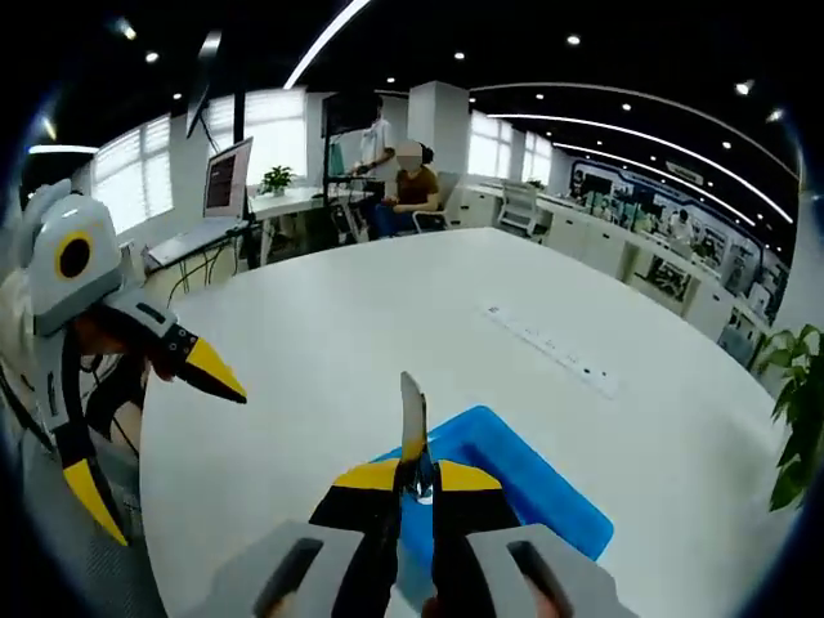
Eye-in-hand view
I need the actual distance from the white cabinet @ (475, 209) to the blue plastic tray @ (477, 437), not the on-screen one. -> That's roughly 299.0 cm.
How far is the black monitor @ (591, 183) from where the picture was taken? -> Somewhere near 322.4 cm.
